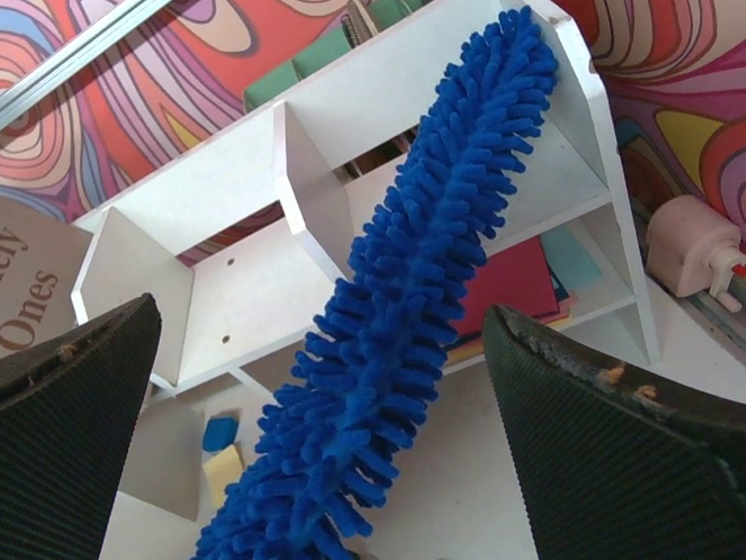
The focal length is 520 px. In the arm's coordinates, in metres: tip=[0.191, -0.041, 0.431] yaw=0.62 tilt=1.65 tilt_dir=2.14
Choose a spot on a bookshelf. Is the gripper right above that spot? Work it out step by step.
Bookshelf: at (246, 305)
Going straight down, the gripper lands at: (440, 439)
Error right in the image ≈ -0.183 m
Error up in the image ≈ 0.201 m
Image right, in the arm's axes = (cos(yaw), sin(yaw)) = (cos(0.62), sin(0.62)) = (0.814, 0.581)
Image up, in the arm's axes = (-sin(yaw), cos(yaw)) = (-0.581, 0.814)
Move = error right * image right + error up * image up = -0.183 * (0.814, 0.581) + 0.201 * (-0.581, 0.814) = (-0.266, 0.057) m
Goal = tip + move = (0.191, -0.041) + (-0.266, 0.057) = (-0.075, 0.016) m
Distance to move = sqrt((-0.266)^2 + 0.057^2) = 0.272 m
Lined up (within 0.02 m)? 0.272 >= 0.02, so no
